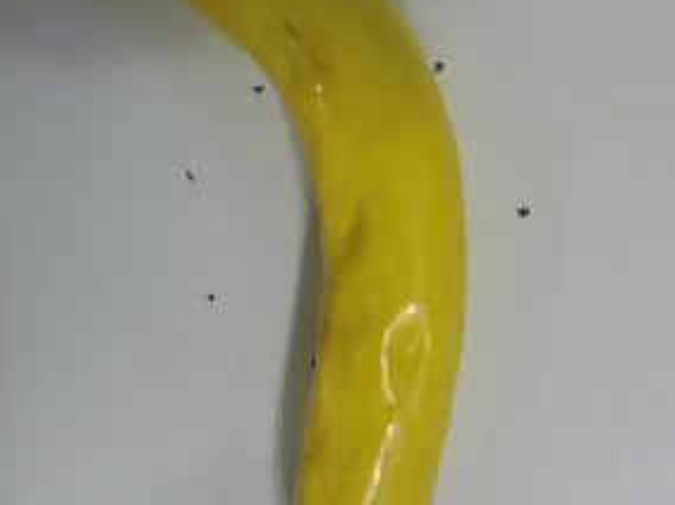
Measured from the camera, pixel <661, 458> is 315 mm away.
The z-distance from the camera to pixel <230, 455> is 327 mm.
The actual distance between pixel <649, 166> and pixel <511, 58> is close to 44 mm.
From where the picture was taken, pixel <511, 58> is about 312 mm away.
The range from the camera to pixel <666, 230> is 311 mm.
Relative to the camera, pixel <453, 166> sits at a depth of 293 mm.
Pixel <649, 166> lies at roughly 310 mm from the camera.
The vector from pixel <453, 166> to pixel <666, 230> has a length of 60 mm.
